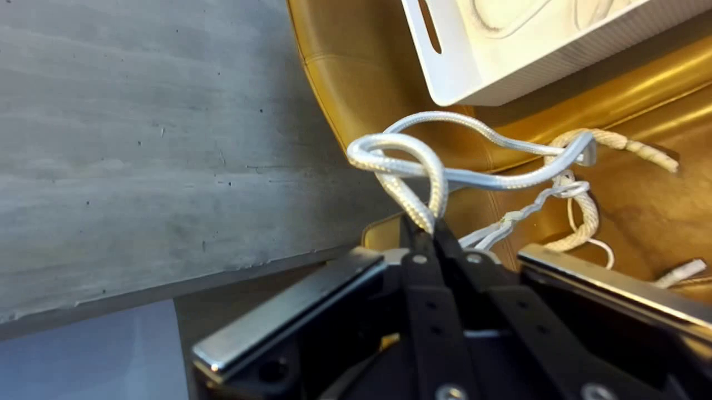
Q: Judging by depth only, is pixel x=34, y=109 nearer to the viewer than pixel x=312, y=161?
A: Yes.
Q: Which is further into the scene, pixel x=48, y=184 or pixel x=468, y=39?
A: Pixel x=468, y=39.
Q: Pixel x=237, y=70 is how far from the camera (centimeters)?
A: 68.3 cm.
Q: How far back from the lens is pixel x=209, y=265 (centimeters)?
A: 57.6 cm.
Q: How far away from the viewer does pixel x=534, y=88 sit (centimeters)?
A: 59.6 cm.
